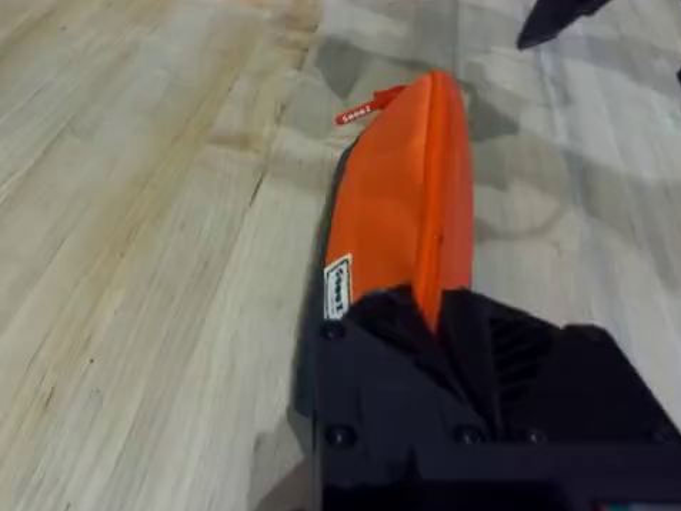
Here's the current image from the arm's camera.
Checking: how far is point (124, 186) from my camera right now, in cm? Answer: 31.8 cm.
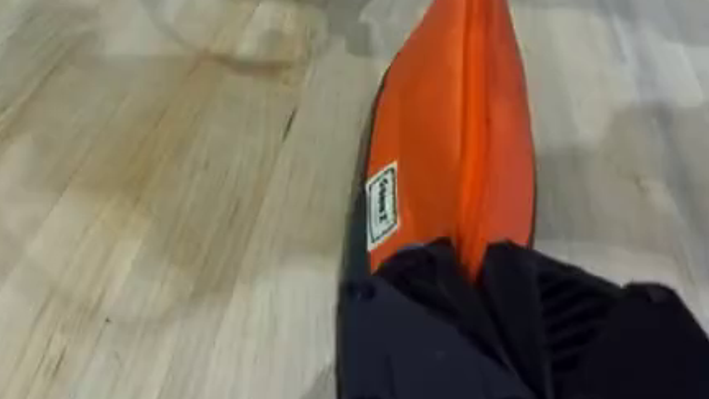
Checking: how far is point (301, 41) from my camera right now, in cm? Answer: 39.4 cm.
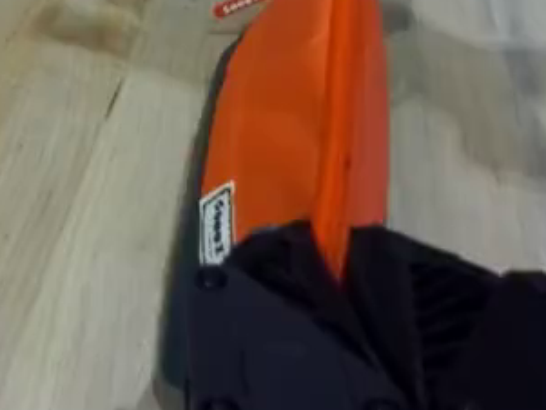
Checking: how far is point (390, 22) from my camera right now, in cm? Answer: 44.2 cm.
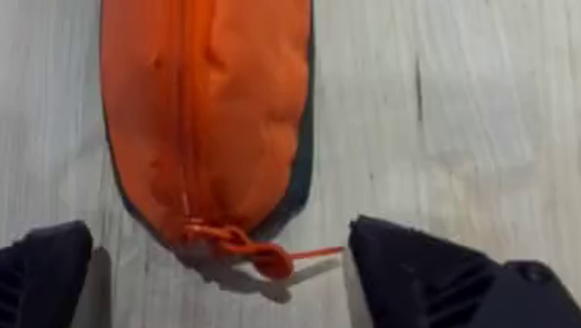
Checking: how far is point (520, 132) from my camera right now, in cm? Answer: 25.7 cm.
